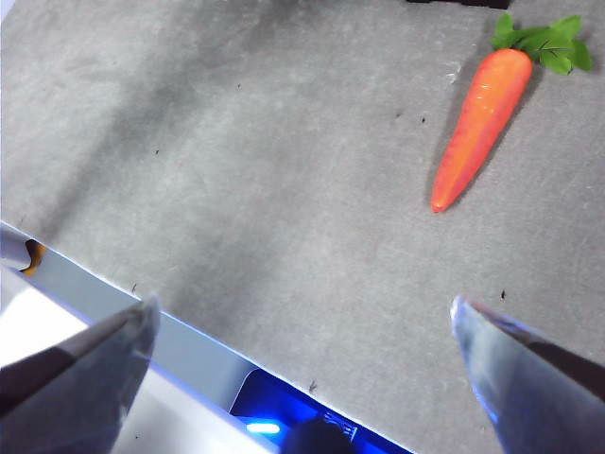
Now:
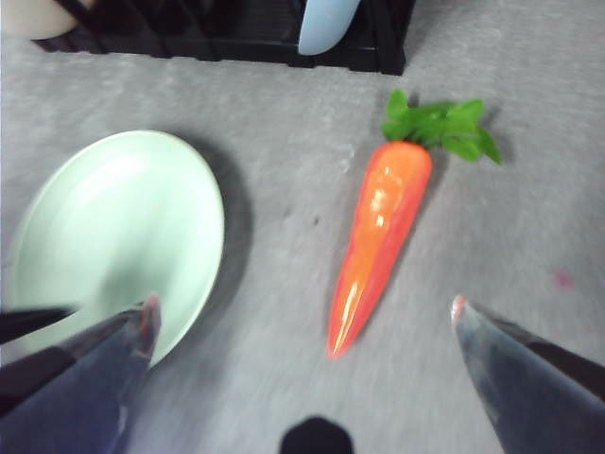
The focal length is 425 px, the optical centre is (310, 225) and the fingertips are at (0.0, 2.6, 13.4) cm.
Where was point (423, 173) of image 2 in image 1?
[524, 75]
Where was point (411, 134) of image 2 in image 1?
[517, 43]
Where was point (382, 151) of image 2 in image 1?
[490, 56]
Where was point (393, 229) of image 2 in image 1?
[495, 117]
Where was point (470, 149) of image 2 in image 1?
[563, 63]
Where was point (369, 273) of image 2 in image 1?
[470, 150]
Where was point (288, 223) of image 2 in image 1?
[399, 122]
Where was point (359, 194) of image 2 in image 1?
[467, 92]
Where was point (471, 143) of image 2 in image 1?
[565, 57]
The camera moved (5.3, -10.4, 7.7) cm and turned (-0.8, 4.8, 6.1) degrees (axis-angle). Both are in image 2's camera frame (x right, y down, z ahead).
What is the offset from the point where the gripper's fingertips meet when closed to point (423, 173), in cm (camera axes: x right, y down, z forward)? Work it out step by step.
Same point in image 1: (524, 75)
Lens distortion: small
Corrected for the turn = (524, 75) rotated by (0.8, -4.8, -6.1) degrees = (465, 54)
Parallax in y = 54 - 173 = -119 px
Pixels from centre = 54 - 225 = -171 px
Depth = (focal length × move down - pixels from centre × move ahead) / parallax = (425 × (-10.4) - (-171) × 7.7) / (-119) = (-4420 - (-1316.7)) / (-119) = -3103.3 / (-119) = 26.1 cm
Right of the camera = (x - centre x) × depth / focal length = (423 - 310) × 26.1 / 425 = 6.9 cm
Down from the camera = (y - centre y) × depth / focal length = (173 - 225) × 26.1 / 425 = -3.2 cm
Offset = (right, down, depth) - fingertips = (6.9, -3.2, 26.1) - (0.0, 2.6, 13.4) = (6.9, -5.8, 12.7) cm
Would closing now pinch that exact spot? no
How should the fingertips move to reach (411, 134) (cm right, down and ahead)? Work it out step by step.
Same point in image 1: (517, 43)
Lens distortion: small
Corrected for the turn = (517, 43) rotated by (0.8, -4.8, -6.1) degrees = (456, 24)
Parallax in y = 24 - 134 = -110 px
Pixels from centre = 24 - 225 = -201 px
Depth = (focal length × move down - pixels from centre × move ahead) / parallax = (425 × (-10.4) - (-201) × 7.7) / (-110) = (-4420 - (-1547.7)) / (-110) = -2872.3 / (-110) = 26.1 cm
Right of the camera = (x - centre x) × depth / focal length = (411 - 310) × 26.1 / 425 = 6.2 cm
Down from the camera = (y - centre y) × depth / focal length = (134 - 225) × 26.1 / 425 = -5.6 cm
Offset = (right, down, depth) - fingertips = (6.2, -5.6, 26.1) - (0.0, 2.6, 13.4) = (6.2, -8.2, 12.7) cm
Would closing now pinch that exact spot? no
